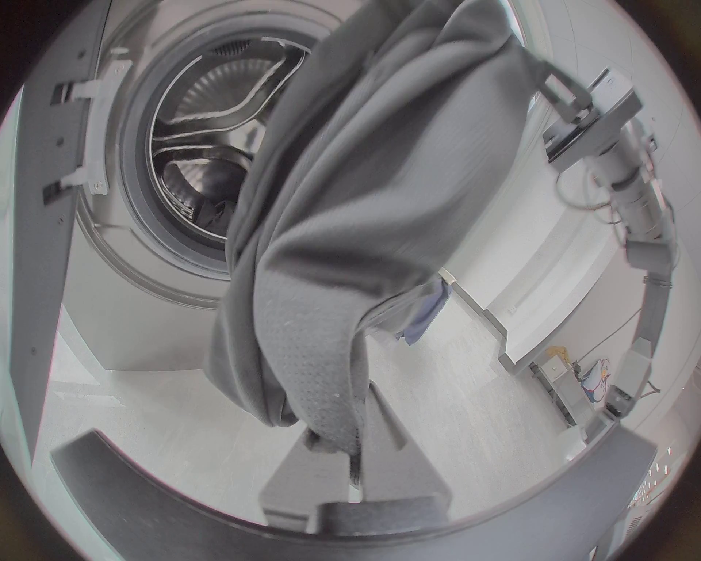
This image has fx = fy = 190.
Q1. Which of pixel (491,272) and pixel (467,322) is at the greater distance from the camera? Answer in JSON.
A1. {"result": "pixel (491,272)"}

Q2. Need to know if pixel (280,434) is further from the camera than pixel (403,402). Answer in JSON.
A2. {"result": false}

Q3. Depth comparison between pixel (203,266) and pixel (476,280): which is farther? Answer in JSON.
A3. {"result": "pixel (476,280)"}

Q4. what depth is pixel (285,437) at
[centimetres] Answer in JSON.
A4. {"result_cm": 34.5}

